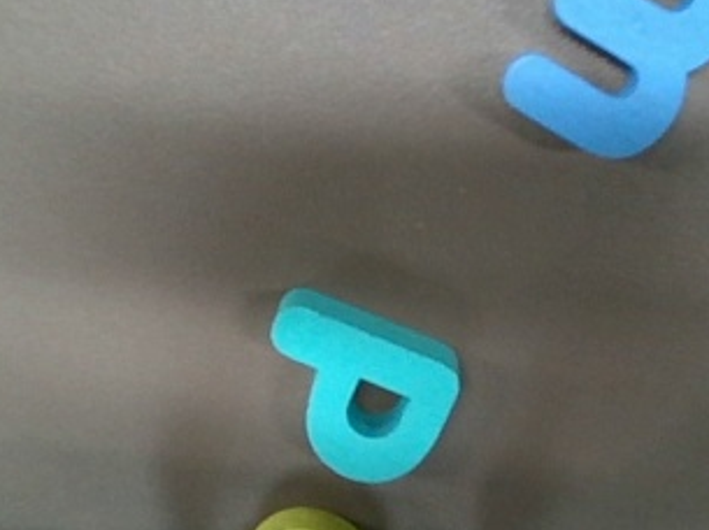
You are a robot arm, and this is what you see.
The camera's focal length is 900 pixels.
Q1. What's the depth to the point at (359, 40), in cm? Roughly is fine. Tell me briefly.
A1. Looks like 13 cm.

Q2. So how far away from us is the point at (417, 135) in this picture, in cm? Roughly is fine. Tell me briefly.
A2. 14 cm or so.

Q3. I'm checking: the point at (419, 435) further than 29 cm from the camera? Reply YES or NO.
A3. NO

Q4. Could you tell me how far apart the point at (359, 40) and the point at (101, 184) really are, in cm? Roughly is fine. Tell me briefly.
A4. Best guess: 5 cm.

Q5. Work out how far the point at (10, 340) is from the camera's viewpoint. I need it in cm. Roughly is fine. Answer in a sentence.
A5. The camera is 15 cm from the point at (10, 340).

